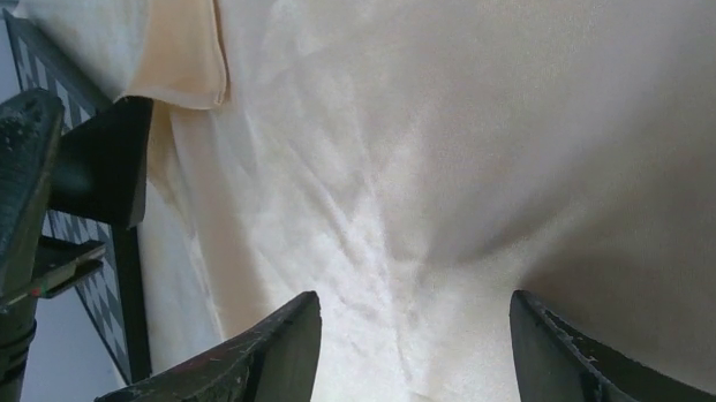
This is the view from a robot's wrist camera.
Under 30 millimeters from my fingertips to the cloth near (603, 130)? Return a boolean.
false

